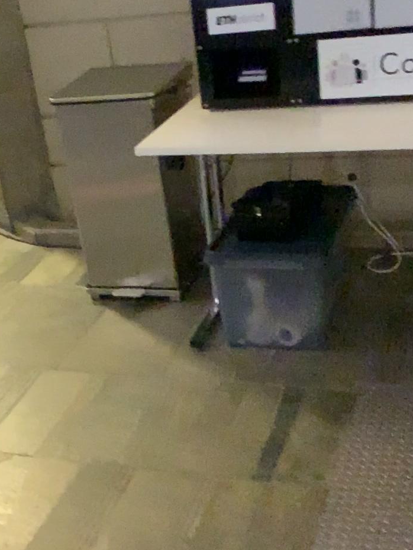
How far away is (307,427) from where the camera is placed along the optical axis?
2576mm

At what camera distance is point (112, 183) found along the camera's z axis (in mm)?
3271

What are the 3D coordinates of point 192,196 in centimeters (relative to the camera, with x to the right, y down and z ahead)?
(-6, -31, 369)

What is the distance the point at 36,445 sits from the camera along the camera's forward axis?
263 centimetres

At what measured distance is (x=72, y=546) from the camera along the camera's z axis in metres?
2.22

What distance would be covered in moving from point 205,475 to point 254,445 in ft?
0.58

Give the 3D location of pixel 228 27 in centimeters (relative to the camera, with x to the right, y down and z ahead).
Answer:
(6, -73, 278)

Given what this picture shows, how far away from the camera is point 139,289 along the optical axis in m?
3.42

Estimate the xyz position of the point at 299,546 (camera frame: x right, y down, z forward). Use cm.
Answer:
(21, 62, 215)

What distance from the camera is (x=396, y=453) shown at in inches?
94.9

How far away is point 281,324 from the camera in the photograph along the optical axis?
2.93m

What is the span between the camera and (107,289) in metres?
3.45

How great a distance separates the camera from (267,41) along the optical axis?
278 centimetres
